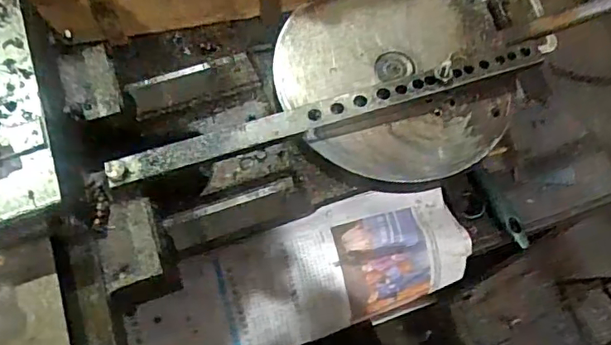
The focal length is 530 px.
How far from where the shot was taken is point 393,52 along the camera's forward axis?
42.3 cm

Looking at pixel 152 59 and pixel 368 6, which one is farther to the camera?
pixel 152 59

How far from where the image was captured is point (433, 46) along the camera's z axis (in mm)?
425

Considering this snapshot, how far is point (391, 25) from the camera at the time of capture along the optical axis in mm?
434

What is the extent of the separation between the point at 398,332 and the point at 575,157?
0.71 metres

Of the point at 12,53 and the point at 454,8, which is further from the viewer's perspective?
the point at 454,8

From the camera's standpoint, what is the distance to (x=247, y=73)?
17.26 inches

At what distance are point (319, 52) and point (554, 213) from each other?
0.28 metres

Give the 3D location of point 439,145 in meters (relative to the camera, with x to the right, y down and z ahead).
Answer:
(0.099, -0.020, 0.393)

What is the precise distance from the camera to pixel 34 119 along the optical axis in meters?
0.33

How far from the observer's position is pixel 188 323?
0.45 metres

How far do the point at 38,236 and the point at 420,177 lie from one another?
0.26 meters

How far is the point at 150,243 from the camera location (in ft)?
1.18

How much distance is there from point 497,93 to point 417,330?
0.86 meters

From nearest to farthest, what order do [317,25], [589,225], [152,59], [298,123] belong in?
[298,123] < [317,25] < [152,59] < [589,225]

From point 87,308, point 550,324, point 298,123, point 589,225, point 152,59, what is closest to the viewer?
point 87,308

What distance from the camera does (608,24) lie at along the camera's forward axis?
54.57 inches

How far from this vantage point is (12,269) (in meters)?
0.33

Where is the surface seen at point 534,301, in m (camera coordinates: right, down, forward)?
(0.501, 0.282, 1.161)

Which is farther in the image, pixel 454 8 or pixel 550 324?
pixel 550 324

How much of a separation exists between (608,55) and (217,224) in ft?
4.52

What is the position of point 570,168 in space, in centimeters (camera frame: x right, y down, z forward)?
(26.8, -0.4, 53.6)

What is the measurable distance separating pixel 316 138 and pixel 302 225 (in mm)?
111
